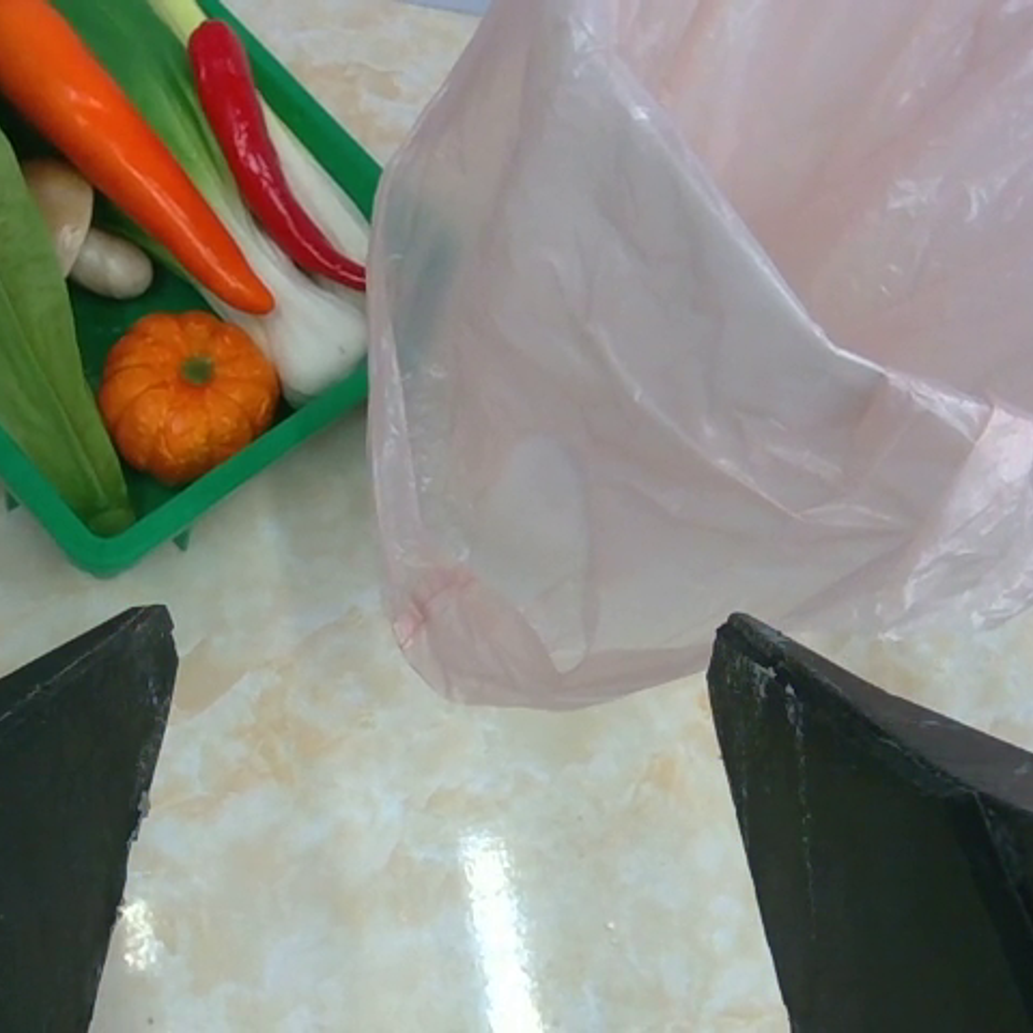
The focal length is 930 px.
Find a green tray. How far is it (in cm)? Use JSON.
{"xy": [166, 506], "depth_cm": 36.8}
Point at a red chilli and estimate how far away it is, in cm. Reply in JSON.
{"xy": [218, 52], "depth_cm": 43.1}
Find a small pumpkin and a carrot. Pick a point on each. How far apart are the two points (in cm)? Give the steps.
Small pumpkin: pixel (186, 377), depth ≈ 40.3 cm
Carrot: pixel (39, 65), depth ≈ 38.9 cm
Offset across the image ≈ 14.3 cm
Depth offset = 40.3 - 38.9 = 1.4 cm
Straight-line distance = sqrt(offset across the image^2 + depth offset^2) = sqrt(14.3^2 + 1.4^2) = 14.4 cm
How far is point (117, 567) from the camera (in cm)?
36.0
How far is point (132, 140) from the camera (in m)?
0.396
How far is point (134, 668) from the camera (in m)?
0.132
